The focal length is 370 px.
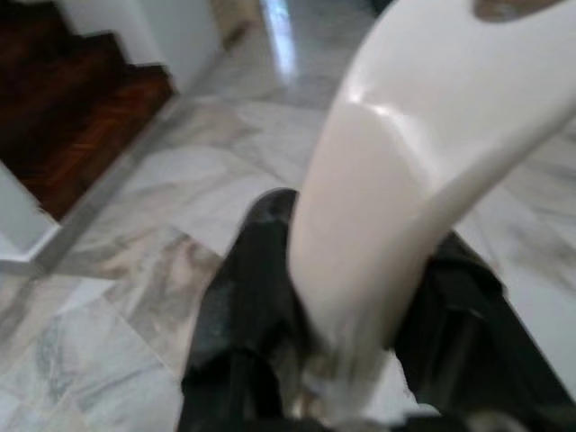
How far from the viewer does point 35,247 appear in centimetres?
111.6

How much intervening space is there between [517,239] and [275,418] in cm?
100.3

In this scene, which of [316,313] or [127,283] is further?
[127,283]

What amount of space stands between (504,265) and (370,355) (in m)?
0.937

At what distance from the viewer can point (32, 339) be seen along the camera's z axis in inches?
38.79

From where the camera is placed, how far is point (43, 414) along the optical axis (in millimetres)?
839

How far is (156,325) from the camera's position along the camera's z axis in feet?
3.077

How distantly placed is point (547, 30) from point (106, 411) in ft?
3.296

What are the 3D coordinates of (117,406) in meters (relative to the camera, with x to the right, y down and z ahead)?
(-0.388, 0.442, 0.817)

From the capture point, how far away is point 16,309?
1077mm

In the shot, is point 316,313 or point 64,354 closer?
point 316,313

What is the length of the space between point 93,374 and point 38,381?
14.7cm

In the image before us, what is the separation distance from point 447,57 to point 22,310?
1.336 meters

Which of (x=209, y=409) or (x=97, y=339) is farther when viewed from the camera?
(x=97, y=339)

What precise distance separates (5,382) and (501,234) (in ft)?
4.266

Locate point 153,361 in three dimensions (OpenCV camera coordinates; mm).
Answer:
(-326, 362, 871)

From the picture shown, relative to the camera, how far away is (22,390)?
890 millimetres

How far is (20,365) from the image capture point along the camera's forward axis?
937 millimetres

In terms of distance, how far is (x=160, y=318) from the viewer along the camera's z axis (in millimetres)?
950

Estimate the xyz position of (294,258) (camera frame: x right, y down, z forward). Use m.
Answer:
(0.001, 0.008, 0.064)

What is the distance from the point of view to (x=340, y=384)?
0.072m
